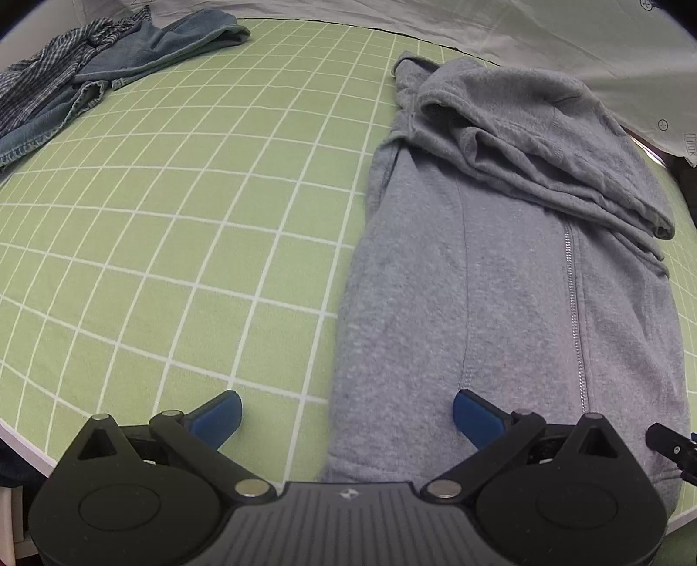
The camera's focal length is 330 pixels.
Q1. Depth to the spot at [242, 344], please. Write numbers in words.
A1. seventeen centimetres

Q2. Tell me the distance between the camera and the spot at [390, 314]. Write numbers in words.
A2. fifteen centimetres

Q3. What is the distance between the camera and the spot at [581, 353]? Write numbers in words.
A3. eighteen centimetres

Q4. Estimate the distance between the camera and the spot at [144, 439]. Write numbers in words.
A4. eight centimetres

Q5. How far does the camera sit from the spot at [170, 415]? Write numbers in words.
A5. nine centimetres

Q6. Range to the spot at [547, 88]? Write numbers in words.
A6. twenty centimetres

